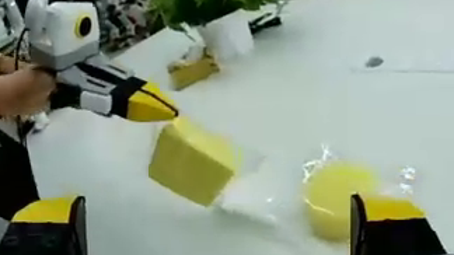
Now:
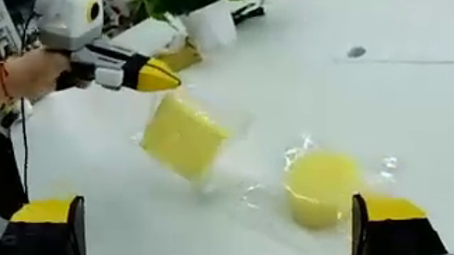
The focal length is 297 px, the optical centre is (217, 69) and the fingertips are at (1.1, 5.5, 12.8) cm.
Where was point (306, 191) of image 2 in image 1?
[324, 203]
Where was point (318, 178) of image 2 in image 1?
[336, 190]
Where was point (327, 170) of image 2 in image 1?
[345, 181]
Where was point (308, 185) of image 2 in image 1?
[326, 197]
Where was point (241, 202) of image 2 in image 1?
[255, 215]
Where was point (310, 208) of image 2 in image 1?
[329, 220]
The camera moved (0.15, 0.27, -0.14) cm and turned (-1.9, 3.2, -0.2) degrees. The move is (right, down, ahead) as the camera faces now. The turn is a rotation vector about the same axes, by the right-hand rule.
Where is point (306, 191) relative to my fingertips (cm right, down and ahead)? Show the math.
Same point in image 1: (324, 203)
Lens distortion: too large to triangulate
Estimated depth: about 25.4 cm
Right of the camera: about 8.4 cm
Down from the camera: about 11.5 cm
From the fingertips = (right, down, depth) - fingertips = (8.4, 11.5, 25.4) - (1.1, 5.5, 12.8) = (7.3, 6.0, 12.6) cm
Between the fingers? no
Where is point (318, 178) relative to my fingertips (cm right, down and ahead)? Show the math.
Same point in image 1: (336, 190)
Lens distortion: too large to triangulate
Estimated depth: about 25.9 cm
Right of the camera: about 9.7 cm
Down from the camera: about 10.5 cm
From the fingertips = (right, down, depth) - fingertips = (9.7, 10.5, 25.9) - (1.1, 5.5, 12.8) = (8.6, 5.0, 13.1) cm
Between the fingers? no
